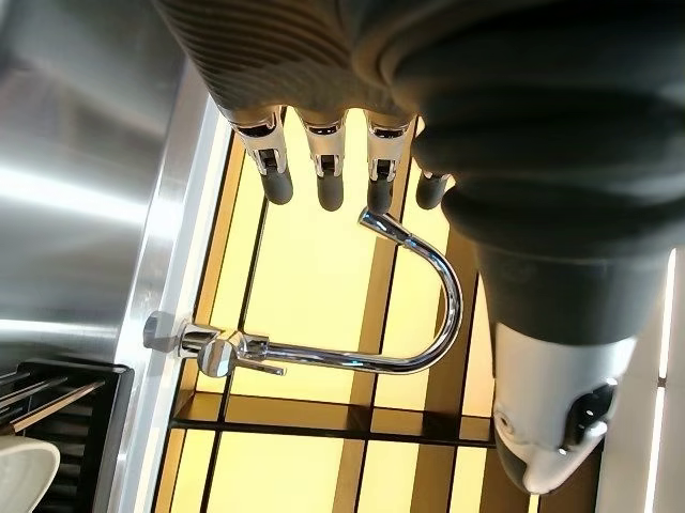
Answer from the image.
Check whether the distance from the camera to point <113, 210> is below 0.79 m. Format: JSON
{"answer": true}
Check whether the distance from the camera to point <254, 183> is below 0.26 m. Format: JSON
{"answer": false}
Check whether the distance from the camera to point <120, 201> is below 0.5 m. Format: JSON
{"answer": true}
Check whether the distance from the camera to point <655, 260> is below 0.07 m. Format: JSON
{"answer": true}
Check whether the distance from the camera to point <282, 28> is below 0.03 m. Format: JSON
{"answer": false}
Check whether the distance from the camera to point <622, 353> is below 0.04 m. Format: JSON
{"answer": false}
